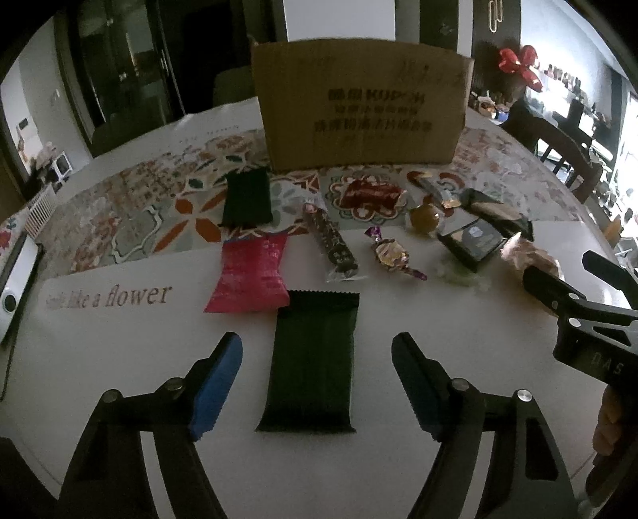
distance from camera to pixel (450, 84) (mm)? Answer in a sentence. Pixel (450, 84) sits about 171 millimeters away.
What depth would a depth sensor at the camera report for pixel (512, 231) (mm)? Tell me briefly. Depth: 189 millimeters.
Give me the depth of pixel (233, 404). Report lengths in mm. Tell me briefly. 125 millimeters or so.
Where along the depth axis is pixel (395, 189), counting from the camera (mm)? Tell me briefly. Maybe 202 millimeters.
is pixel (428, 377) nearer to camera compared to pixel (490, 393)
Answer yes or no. Yes.
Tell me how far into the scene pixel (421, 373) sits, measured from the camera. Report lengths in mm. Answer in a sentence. It's 78 millimeters away.
